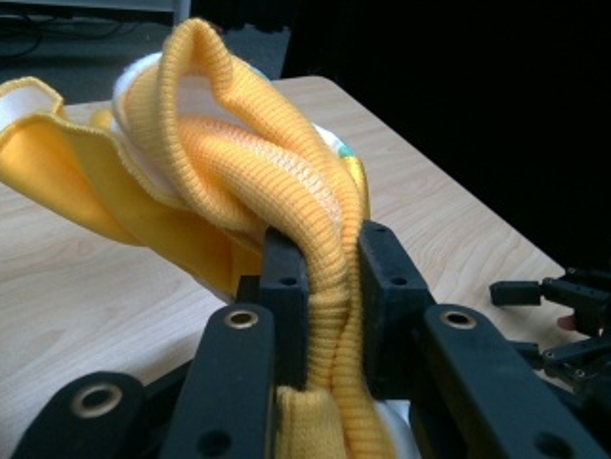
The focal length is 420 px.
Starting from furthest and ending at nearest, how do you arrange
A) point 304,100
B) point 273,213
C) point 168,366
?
point 304,100 → point 168,366 → point 273,213

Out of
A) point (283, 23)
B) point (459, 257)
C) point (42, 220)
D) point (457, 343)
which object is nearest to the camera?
point (457, 343)

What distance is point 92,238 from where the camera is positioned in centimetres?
30.3

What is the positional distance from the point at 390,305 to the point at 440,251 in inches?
14.35

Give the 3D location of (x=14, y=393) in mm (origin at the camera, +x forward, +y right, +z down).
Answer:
(219, -161, 90)

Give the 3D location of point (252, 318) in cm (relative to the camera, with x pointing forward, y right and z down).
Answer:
(7.1, -0.9, 1.5)

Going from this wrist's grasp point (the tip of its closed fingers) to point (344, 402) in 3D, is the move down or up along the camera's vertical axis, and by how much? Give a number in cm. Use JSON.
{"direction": "down", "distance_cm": 2.9}

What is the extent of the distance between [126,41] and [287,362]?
210.9 cm

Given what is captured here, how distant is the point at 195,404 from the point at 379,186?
0.431 meters

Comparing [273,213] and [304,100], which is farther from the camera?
[304,100]

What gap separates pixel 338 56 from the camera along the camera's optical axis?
4.212 feet

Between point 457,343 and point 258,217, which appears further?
point 258,217

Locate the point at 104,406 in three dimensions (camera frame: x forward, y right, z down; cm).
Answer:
(5.5, -2.8, 2.4)

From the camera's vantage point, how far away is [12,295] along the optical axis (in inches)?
10.03

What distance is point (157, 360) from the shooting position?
0.846 feet

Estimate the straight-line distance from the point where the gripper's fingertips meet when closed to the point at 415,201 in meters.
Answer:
0.377

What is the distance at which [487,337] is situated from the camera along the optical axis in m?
0.068

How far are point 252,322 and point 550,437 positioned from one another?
44 millimetres

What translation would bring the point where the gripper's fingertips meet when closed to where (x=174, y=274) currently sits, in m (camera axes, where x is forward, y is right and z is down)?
(0.191, -0.101, 0.026)

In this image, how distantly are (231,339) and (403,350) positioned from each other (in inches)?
1.39

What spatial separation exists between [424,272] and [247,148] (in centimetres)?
32.8

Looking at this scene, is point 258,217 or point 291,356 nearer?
point 291,356

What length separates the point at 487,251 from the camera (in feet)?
1.474

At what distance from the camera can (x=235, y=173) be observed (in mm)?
94

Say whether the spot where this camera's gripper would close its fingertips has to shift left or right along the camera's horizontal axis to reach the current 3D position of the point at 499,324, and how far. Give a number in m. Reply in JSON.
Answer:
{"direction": "right", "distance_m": 0.168}

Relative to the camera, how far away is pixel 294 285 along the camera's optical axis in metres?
0.077

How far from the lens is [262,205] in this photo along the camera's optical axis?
9.3 centimetres
